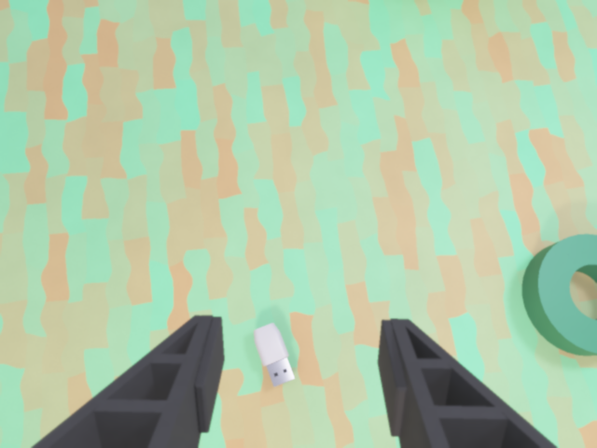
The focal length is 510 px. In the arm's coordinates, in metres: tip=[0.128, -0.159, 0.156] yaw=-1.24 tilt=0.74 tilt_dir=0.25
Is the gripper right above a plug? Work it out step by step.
Plug: pixel (273, 354)
Where the gripper would land if lowered vertically: (278, 362)
Gap right in the picture: about -0.003 m
Gap up in the picture: about 0.004 m
Picture right, in the arm's axes = (cos(yaw), sin(yaw)) = (cos(-1.24), sin(-1.24)) = (0.325, -0.946)
Picture up, in the arm's axes = (-sin(yaw), cos(yaw)) = (0.946, 0.325)
Move = gap right * picture right + gap up * picture up = -0.003 * (0.325, -0.946) + 0.004 * (0.946, 0.325) = (0.003, 0.004) m
New position = tip + move = (0.128, -0.159) + (0.003, 0.004) = (0.131, -0.155) m
Distance to move = sqrt(0.003^2 + 0.004^2) = 0.005 m
Lined up (within 0.02 m)? 0.005 < 0.02, so yes
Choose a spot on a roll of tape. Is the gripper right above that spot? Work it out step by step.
Roll of tape: pixel (555, 296)
Where the gripper would land if lowered vertically: (278, 362)
Gap right in the picture: about 0.154 m
Gap up in the picture: about 0.039 m
Picture right, in the arm's axes = (cos(yaw), sin(yaw)) = (cos(-1.24), sin(-1.24)) = (0.325, -0.946)
Picture up, in the arm's axes = (-sin(yaw), cos(yaw)) = (0.946, 0.325)
Move = gap right * picture right + gap up * picture up = 0.154 * (0.325, -0.946) + 0.039 * (0.946, 0.325) = (0.087, -0.133) m
New position = tip + move = (0.128, -0.159) + (0.087, -0.133) = (0.215, -0.292) m
Distance to move = sqrt(0.087^2 + (-0.133)^2) = 0.159 m
Lined up (within 0.02 m)? 0.159 >= 0.02, so no
